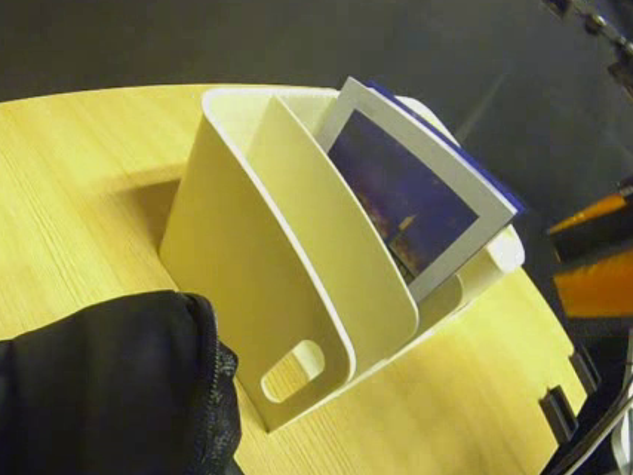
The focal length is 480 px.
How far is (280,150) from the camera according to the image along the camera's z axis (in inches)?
15.96

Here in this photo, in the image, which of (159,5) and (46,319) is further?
(159,5)

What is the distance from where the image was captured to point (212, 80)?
2.394ft

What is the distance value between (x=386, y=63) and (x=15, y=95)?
2.248 ft

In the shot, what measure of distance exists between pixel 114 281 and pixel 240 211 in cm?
15.5

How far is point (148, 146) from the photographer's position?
1.860 feet

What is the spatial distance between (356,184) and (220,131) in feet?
0.435

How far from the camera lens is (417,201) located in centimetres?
37.9

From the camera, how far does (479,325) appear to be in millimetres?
644

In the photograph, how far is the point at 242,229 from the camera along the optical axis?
0.341m

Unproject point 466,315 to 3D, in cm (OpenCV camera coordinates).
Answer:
(21.7, 10.1, 64.3)

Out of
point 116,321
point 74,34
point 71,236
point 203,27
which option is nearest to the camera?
point 116,321

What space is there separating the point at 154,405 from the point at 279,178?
0.322 m

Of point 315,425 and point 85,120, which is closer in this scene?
point 315,425

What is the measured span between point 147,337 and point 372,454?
359mm

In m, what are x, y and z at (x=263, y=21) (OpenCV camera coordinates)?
(-0.032, -0.375, 0.674)

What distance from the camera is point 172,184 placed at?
52.9 cm

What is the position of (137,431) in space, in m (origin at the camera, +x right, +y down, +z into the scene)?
(-0.044, 0.057, 0.106)

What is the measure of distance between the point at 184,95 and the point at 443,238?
1.635ft

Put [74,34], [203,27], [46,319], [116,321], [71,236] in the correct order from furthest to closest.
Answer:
[203,27] → [74,34] → [71,236] → [46,319] → [116,321]

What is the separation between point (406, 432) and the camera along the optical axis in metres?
0.451

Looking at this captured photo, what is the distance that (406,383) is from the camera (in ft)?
1.621

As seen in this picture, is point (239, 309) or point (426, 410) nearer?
point (239, 309)
